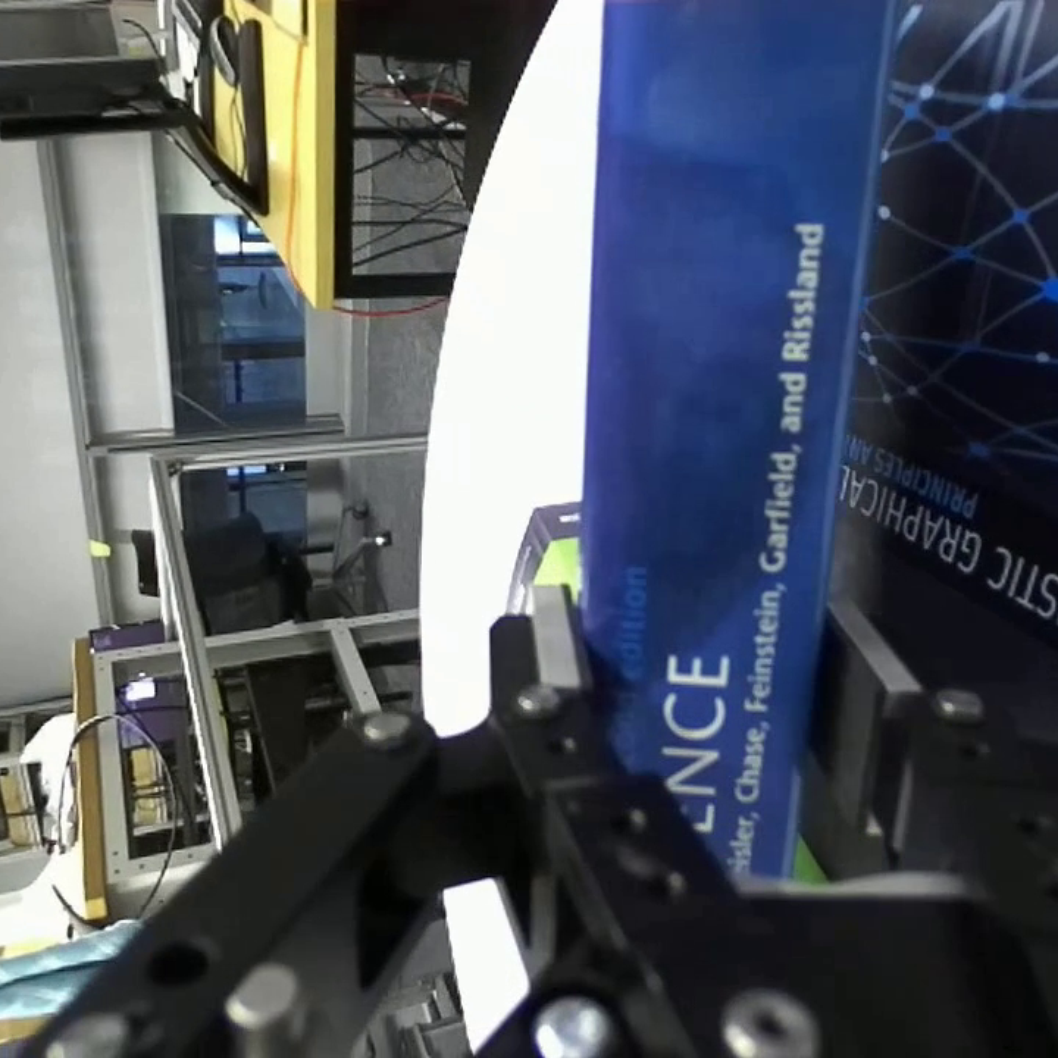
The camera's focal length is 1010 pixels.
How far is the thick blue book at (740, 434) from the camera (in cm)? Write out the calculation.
Physical size ≈ 3.4 cm
Endpoints: (585, 427), (843, 439)
Size in pixels = sqrt((843 - 585)^2 + (439 - 427)^2) = 258 px
Depth = focal length * physical size / size in pixels = 1010 * 3.4 / 258 = 13.3 cm
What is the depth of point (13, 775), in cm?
422.6
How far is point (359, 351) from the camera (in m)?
4.012
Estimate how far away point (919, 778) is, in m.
0.113
